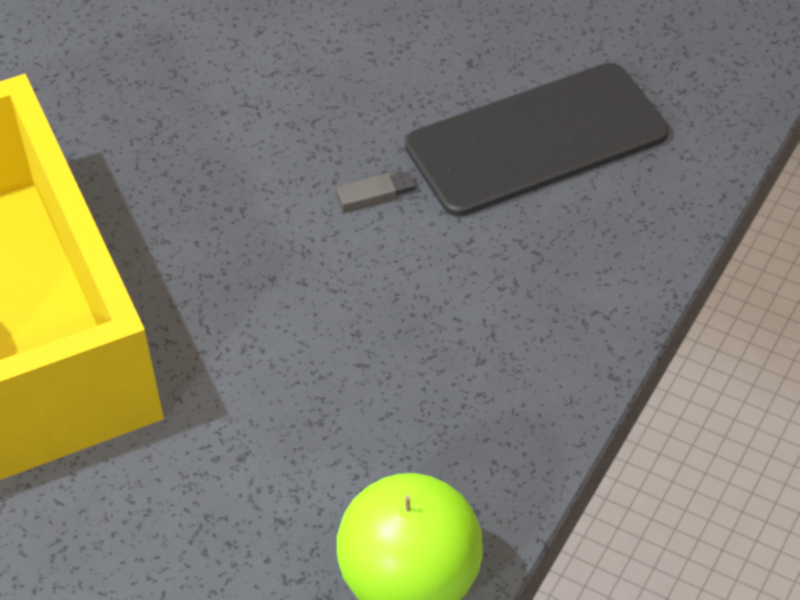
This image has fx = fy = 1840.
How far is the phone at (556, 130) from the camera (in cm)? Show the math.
Physical size ≈ 14.4 cm
Edge pixels: (424, 178), (646, 99)
Size in pixels = √((646 − 424)² + (178 − 99)²) = 236 px
Distance = focal length × physical size ÷ size in pixels = 1840 × 14.4 ÷ 236 = 112.3 cm
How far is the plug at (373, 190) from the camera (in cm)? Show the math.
Physical size ≈ 4.4 cm
Edge pixels: (338, 200), (412, 180)
Size in pixels = √((412 − 338)² + (200 − 180)²) = 77 px
Distance = focal length × physical size ÷ size in pixels = 1840 × 4.4 ÷ 77 = 105.1 cm
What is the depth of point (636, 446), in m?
2.00
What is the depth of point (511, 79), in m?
1.11
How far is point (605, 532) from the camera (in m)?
1.94
